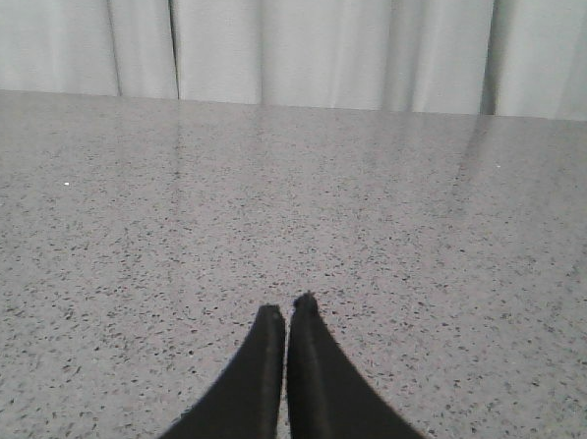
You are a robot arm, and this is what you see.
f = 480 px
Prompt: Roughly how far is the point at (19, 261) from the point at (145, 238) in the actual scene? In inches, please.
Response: 2.8

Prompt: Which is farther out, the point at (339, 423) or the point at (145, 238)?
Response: point at (145, 238)

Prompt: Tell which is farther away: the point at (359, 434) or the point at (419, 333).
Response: point at (419, 333)

